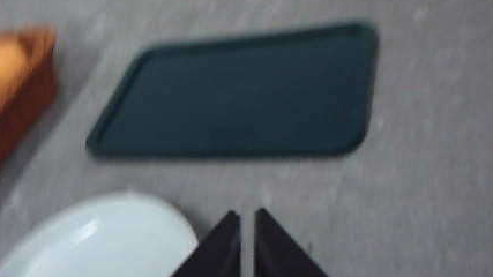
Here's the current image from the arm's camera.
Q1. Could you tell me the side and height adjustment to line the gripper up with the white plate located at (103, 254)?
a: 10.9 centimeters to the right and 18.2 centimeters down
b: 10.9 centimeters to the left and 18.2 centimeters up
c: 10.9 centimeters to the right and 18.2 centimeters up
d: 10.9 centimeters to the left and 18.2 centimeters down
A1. d

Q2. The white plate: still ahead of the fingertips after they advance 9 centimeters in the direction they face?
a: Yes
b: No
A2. a

